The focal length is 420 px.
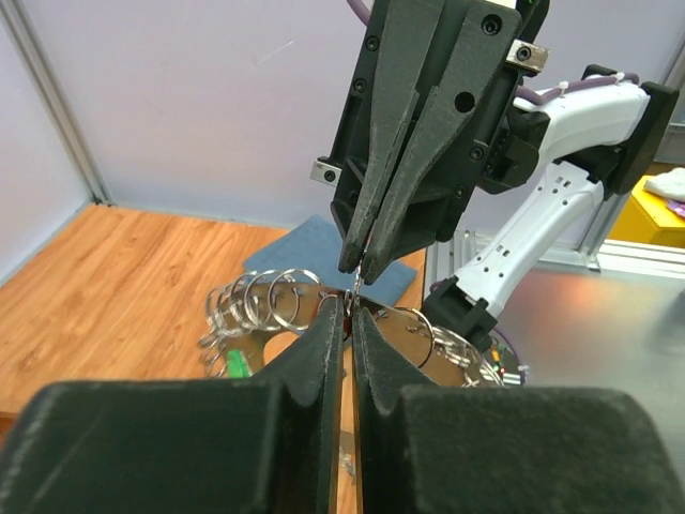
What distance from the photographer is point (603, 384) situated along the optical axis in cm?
58.4

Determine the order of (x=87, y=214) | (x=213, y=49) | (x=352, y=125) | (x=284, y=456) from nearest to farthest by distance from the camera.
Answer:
(x=284, y=456) → (x=352, y=125) → (x=213, y=49) → (x=87, y=214)

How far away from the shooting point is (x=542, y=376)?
593mm

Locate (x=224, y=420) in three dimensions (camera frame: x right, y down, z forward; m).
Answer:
(-0.010, 0.013, 0.033)

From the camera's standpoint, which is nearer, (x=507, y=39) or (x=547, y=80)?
(x=507, y=39)

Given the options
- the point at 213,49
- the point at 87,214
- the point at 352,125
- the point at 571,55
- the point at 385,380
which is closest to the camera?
the point at 385,380

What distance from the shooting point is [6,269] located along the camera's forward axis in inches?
28.78

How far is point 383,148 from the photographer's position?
0.497 feet

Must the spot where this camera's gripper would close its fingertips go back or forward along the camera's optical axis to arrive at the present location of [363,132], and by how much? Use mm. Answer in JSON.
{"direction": "forward", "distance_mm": 41}

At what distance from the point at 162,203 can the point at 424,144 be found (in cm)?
88.9

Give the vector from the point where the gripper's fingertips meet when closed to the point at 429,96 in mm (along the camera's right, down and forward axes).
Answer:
(31, -81, 9)

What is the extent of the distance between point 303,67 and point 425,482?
72.2 centimetres

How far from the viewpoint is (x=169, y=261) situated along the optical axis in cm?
75.5

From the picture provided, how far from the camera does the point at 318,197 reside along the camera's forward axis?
83.8 cm

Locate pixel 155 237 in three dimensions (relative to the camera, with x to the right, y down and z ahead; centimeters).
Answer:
(-37.3, -4.5, 80.3)

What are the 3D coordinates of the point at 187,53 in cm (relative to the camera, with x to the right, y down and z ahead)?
(-26.7, -34.3, 68.4)

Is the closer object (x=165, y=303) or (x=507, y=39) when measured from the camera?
(x=507, y=39)

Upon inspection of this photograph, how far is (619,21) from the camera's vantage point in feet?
1.834

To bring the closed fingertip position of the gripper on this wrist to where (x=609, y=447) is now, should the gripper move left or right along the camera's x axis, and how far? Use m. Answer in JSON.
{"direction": "right", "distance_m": 0.021}

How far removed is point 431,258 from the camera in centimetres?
77.2

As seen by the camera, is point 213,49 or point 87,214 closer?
point 213,49

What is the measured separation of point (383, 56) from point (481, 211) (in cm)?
69.7

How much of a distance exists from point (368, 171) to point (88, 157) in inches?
36.07

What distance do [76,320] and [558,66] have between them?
83.1cm

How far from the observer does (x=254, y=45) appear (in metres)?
0.659

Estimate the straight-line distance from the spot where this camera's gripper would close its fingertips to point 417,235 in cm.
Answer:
6.1

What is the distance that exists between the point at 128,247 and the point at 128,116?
9.83 inches
